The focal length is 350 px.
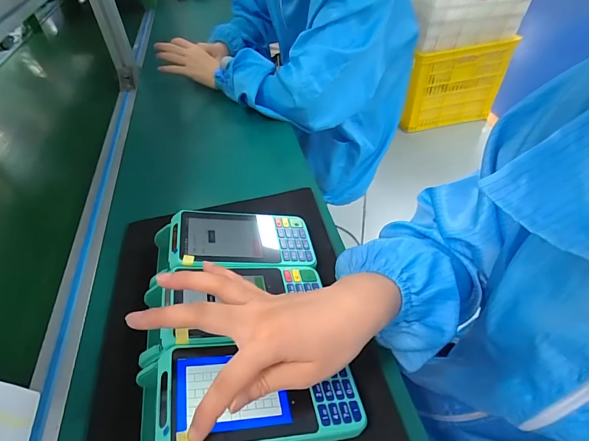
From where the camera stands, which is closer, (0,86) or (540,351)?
(540,351)

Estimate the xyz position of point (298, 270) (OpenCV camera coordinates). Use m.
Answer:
(0.003, 0.050, 0.347)

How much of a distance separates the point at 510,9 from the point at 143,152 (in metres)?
1.347

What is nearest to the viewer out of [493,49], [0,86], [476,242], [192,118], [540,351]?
[540,351]

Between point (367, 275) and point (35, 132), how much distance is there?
1.510 m

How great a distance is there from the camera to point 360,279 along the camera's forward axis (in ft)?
0.957

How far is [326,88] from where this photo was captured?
581mm

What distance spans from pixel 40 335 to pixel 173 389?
112.6cm

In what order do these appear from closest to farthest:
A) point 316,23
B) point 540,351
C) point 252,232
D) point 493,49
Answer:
point 540,351 < point 252,232 < point 316,23 < point 493,49

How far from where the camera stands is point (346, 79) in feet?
1.988

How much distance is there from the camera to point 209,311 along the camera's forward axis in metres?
0.236

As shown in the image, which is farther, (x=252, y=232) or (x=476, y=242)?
(x=252, y=232)

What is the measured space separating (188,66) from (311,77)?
27.1cm

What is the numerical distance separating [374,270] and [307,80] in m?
0.380

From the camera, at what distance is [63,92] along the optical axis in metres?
1.241

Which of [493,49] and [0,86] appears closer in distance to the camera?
[0,86]

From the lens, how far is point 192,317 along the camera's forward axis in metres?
0.231

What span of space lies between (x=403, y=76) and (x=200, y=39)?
39.04 inches

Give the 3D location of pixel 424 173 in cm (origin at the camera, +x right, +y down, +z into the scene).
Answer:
(68.5, -25.1, 195.5)

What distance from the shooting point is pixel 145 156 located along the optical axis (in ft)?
2.022

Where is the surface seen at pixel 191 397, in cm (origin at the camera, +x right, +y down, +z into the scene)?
(-7.3, 12.5, 23.9)

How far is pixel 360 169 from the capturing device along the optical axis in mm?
863

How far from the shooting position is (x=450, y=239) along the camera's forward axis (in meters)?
0.335
